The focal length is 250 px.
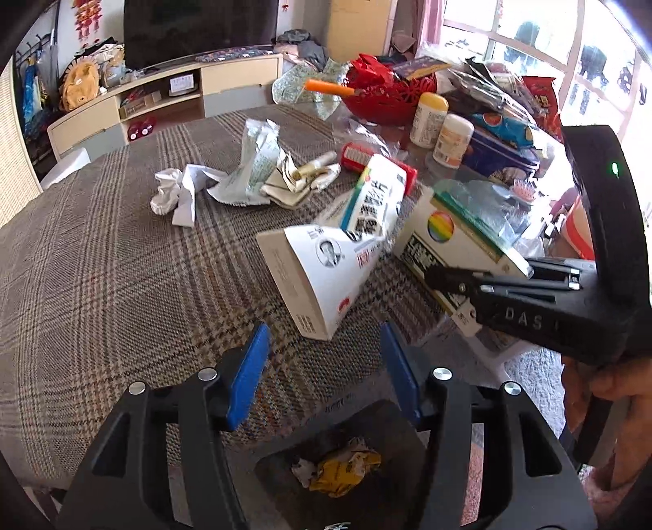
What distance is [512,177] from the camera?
0.343 m

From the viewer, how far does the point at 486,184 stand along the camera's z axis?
34.7cm

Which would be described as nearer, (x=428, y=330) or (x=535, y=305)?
(x=535, y=305)

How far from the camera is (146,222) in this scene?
210mm

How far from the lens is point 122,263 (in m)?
0.175

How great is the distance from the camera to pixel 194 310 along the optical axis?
0.160m

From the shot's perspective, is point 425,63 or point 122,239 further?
point 425,63

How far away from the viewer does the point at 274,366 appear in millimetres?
143

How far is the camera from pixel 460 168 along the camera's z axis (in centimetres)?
36.5

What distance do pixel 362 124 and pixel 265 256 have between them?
0.427 m

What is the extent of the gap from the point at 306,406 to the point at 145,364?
0.112 metres

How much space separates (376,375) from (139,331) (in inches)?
6.72

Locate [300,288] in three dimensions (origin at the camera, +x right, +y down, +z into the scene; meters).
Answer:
(-0.014, 0.014, 0.135)

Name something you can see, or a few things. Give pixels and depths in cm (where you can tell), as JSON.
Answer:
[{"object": "desk", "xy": [102, 265]}, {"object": "yellow wrapper", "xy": [346, 469], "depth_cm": 32.1}]

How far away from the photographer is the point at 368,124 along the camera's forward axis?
1.466 feet

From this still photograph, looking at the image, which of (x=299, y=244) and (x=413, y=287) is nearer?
(x=299, y=244)

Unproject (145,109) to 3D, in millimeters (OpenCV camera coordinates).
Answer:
(-1029, -870, 939)
